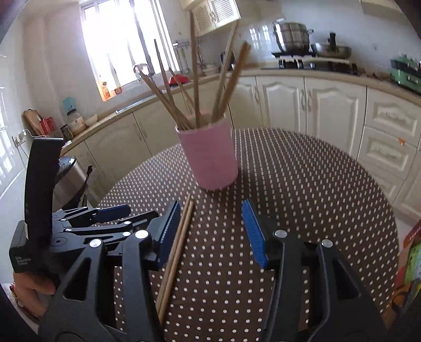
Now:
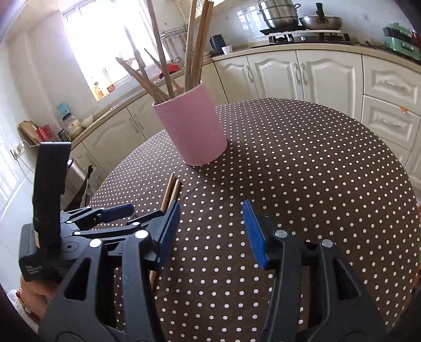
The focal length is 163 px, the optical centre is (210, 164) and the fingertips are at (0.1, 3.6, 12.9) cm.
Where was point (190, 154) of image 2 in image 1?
[205, 179]
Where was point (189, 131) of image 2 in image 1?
[208, 160]
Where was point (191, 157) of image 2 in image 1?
[206, 182]
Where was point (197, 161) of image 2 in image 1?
[211, 186]
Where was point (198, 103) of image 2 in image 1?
[220, 137]
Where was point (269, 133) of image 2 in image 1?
[276, 166]
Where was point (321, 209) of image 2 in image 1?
[316, 237]
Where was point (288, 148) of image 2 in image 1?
[292, 182]
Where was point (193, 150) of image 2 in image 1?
[208, 176]
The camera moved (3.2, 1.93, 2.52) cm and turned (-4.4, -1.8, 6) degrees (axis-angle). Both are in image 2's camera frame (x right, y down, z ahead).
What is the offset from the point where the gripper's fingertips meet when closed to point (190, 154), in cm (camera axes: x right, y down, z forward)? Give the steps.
Same point in image 1: (205, 179)
Lens distortion: small
Without the rotation = (205, 179) rotated by (4.4, 1.8, -6) degrees = (211, 167)
Parallax in x = 211 - 190 = 21 px
Pixels from centre = 211 - 210 = 1 px
Depth = (focal length * move right - pixels from centre * move ahead) / parallax = (163 * 3.2 - 1 * 2.52) / 21 = (521.6 - 2.52) / 21 = 519.08 / 21 = 24.7 cm
Right of the camera = (x - centre x) * depth / focal length = (190 - 210) * 24.7 / 163 = -3.0 cm
Down from the camera = (y - centre y) * depth / focal length = (154 - 164) * 24.7 / 163 = -1.5 cm
From the fingertips = (right, down, depth) - fingertips = (-3.0, -1.5, 24.7) - (0.1, 3.6, 12.9) = (-3.1, -5.1, 11.8) cm
Would the fingertips close on that exact spot? no
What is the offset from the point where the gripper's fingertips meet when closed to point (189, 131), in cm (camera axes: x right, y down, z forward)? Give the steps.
Same point in image 1: (208, 160)
Lens distortion: small
Without the rotation = (208, 160) rotated by (4.4, 1.8, -6) degrees = (212, 147)
Parallax in x = 212 - 189 = 23 px
Pixels from centre = 212 - 210 = 2 px
Depth = (focal length * move right - pixels from centre * move ahead) / parallax = (163 * 3.2 - 2 * 2.52) / 23 = (521.6 - 5.04) / 23 = 516.56 / 23 = 22.5 cm
Right of the camera: about -3.0 cm
Down from the camera: about -4.7 cm
From the fingertips = (right, down, depth) - fingertips = (-3.0, -4.7, 22.5) - (0.1, 3.6, 12.9) = (-3.1, -8.3, 9.6) cm
Would the fingertips close on that exact spot? no
